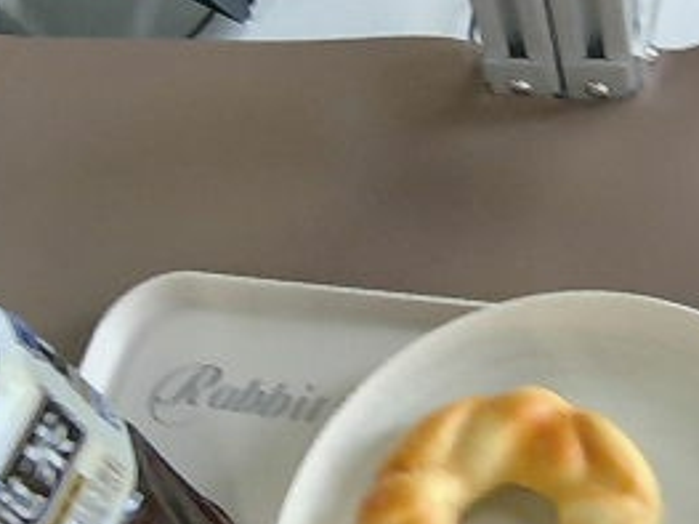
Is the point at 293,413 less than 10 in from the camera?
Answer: no
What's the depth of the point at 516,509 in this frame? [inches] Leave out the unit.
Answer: 16.6
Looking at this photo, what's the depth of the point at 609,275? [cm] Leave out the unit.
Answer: 47.5
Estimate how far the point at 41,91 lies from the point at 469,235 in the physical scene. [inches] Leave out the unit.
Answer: 9.8
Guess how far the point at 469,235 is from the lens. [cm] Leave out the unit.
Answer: 50.4
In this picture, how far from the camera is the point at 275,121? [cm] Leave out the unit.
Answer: 56.9
